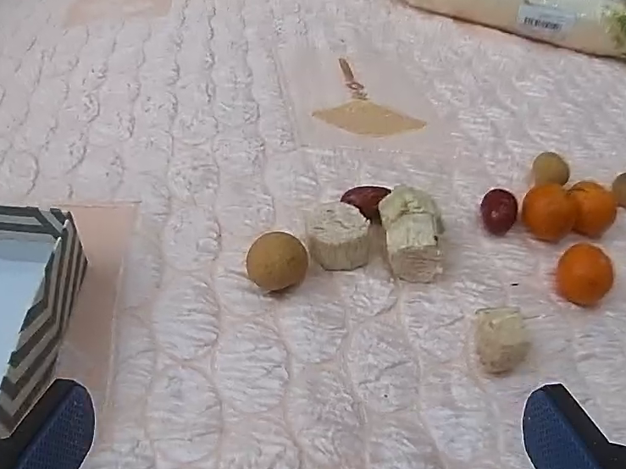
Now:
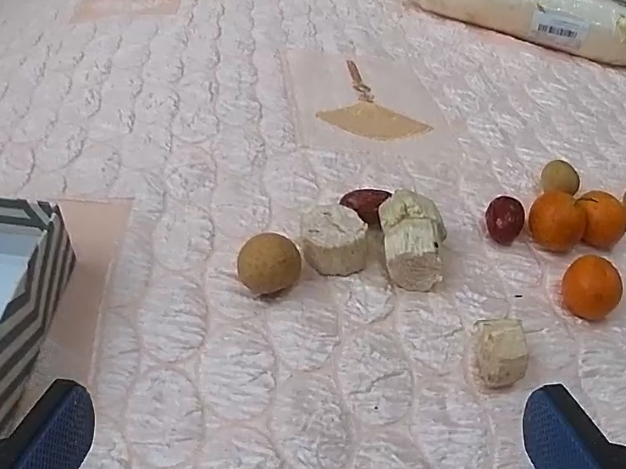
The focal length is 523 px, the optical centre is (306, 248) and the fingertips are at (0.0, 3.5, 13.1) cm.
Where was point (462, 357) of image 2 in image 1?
[463, 344]
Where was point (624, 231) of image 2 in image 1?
[614, 219]
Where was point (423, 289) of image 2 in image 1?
[425, 281]
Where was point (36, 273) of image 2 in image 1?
[52, 280]
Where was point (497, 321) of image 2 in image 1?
[496, 309]
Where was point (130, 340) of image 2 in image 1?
[146, 340]
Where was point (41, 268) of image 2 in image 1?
[57, 275]
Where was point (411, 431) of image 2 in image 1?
[419, 417]
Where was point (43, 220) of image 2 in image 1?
[56, 227]
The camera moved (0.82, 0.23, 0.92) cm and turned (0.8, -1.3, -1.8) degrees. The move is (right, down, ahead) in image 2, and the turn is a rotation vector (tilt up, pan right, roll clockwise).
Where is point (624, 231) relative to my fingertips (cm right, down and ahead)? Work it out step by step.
Match in image 1: (614, 219)
Lens distortion: too large to triangulate
Depth by eye: about 26.4 cm
Right of the camera: about 18.5 cm
Down from the camera: about -1.0 cm
Offset = (right, down, depth) - fingertips = (18.5, -1.0, 26.4) - (0.0, 3.5, 13.1) = (18.5, -4.5, 13.3) cm
Between the fingers? no
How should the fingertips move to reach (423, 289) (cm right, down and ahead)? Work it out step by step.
Match in image 1: (425, 281)
Lens distortion: small
Without the rotation = (425, 281) rotated by (-0.8, 1.3, 1.8) degrees = (436, 292)
Shift in x = 436 - 423 = 13 px
Pixels from centre = 436 - 306 = 130 px
Depth = (focal length * move right - pixels from centre * move ahead) / shift = (523 * 0.82 - 130 * 0.92) / 13 = (428.86 - 119.6) / 13 = 309.26 / 13 = 23.8 cm
Right of the camera = (x - centre x) * depth / focal length = (423 - 306) * 23.8 / 523 = 5.3 cm
Down from the camera = (y - centre y) * depth / focal length = (289 - 248) * 23.8 / 523 = 1.9 cm
Offset = (right, down, depth) - fingertips = (5.3, 1.9, 23.8) - (0.0, 3.5, 13.1) = (5.3, -1.6, 10.7) cm
Between the fingers? no
